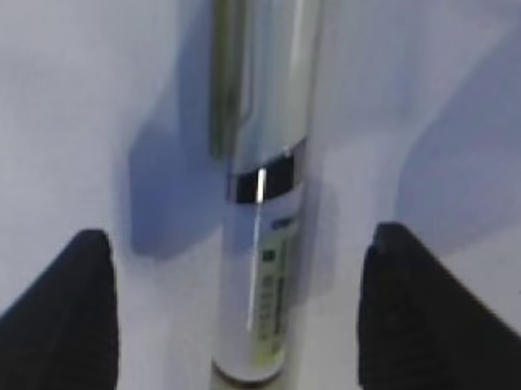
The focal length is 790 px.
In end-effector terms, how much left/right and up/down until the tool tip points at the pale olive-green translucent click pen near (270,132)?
Right by 0.005 m, up by 0.020 m.
